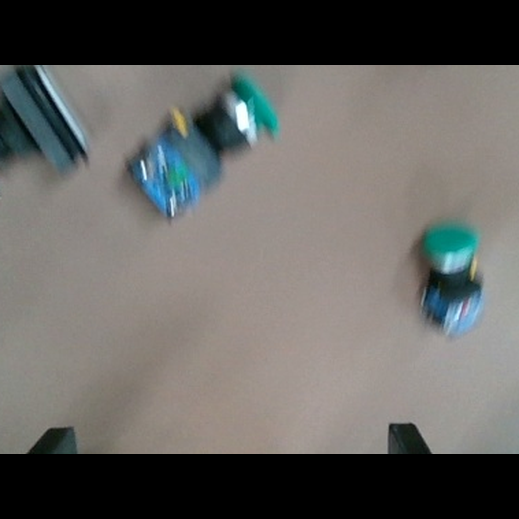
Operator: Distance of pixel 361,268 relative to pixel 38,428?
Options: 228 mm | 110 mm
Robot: 228 mm
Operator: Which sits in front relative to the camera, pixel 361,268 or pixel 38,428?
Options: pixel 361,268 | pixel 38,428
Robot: pixel 38,428
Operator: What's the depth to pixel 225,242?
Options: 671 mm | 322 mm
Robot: 322 mm
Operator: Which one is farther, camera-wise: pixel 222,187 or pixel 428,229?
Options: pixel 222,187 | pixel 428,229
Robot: pixel 428,229
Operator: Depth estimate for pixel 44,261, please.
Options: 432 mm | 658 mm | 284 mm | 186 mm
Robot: 284 mm
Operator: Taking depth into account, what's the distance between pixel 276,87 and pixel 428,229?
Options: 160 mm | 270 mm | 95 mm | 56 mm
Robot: 160 mm
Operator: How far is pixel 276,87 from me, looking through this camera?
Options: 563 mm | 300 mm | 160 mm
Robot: 300 mm
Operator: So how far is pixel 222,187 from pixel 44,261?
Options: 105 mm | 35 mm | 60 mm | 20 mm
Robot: 105 mm
